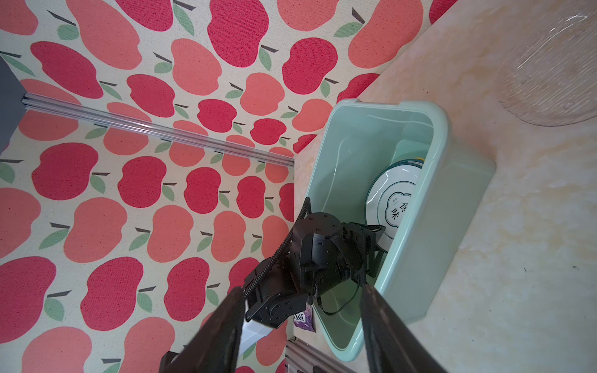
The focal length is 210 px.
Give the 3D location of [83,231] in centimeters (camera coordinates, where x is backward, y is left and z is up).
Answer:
(-64.5, 67.6, -15.6)

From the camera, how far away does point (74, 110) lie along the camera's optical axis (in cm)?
72.0

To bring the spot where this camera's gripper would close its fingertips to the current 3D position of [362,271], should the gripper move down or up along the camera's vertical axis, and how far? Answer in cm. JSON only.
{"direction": "down", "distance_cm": 10.4}

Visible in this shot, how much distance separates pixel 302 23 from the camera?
1.645ft

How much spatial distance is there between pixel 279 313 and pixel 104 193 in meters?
0.761

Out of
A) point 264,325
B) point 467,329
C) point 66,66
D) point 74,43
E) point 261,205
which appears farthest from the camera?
point 261,205

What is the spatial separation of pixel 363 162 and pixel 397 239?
0.261 m

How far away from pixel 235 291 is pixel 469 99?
482 millimetres

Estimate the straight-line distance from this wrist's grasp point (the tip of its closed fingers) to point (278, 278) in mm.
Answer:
237

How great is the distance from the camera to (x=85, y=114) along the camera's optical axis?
2.399 ft

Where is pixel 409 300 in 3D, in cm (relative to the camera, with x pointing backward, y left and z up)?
(-32.8, -16.9, -18.0)

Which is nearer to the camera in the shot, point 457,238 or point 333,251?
point 333,251

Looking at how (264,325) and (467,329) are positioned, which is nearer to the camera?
(264,325)

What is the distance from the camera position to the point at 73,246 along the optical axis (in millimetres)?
624

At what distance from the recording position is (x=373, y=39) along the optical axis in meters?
0.529

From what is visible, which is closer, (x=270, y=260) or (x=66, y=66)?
(x=270, y=260)

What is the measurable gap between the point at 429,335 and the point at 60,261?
3.140 feet

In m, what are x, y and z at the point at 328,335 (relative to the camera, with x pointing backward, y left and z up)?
(-0.333, -0.042, -0.237)

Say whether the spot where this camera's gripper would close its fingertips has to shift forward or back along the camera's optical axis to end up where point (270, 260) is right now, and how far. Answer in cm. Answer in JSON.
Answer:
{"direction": "forward", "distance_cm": 24.0}

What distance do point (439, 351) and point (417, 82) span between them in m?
0.508

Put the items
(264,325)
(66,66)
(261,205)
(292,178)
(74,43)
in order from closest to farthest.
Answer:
1. (264,325)
2. (74,43)
3. (66,66)
4. (261,205)
5. (292,178)

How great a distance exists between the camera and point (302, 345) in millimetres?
730

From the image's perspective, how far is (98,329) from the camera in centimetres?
59.9

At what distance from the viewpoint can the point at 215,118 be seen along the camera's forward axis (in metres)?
0.806

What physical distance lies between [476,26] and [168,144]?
99.4cm

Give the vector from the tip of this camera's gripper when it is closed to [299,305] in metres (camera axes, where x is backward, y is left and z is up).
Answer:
(-0.211, 0.001, -0.125)

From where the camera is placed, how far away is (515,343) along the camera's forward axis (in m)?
0.283
